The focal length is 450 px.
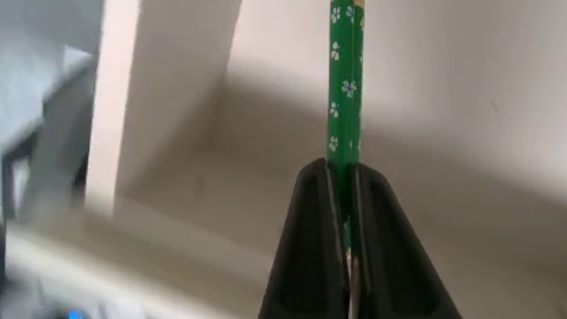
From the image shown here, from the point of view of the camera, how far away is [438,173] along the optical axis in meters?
0.365

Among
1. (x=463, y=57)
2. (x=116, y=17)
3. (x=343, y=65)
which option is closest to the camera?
(x=343, y=65)

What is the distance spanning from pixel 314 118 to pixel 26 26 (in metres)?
0.661

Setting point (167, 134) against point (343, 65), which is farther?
point (167, 134)

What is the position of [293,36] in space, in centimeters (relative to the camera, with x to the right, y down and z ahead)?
(0.9, -9.6, 35.9)

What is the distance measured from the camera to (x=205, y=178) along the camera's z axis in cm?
35.4

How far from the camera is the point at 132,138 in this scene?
280 mm

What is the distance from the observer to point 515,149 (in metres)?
0.342

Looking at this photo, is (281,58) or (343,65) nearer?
(343,65)

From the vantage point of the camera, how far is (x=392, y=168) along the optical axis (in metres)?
0.373

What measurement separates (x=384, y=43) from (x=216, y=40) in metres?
0.125

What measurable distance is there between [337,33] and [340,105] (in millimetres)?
24

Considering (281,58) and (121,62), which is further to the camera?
(281,58)

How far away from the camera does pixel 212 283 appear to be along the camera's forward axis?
0.259 m

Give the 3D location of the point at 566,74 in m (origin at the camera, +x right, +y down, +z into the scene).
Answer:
(0.203, -0.061, 0.316)

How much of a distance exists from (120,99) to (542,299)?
32.2 centimetres

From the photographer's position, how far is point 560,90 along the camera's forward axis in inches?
12.61

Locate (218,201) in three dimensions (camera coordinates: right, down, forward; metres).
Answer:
(-0.047, 0.031, 0.329)

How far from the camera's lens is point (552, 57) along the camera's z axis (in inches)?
12.41

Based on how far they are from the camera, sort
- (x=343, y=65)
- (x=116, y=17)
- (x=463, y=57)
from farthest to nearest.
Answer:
(x=463, y=57)
(x=116, y=17)
(x=343, y=65)

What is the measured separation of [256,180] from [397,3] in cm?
17.4

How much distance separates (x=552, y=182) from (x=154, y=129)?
0.298 meters

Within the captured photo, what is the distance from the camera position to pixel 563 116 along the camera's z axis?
32.5 centimetres
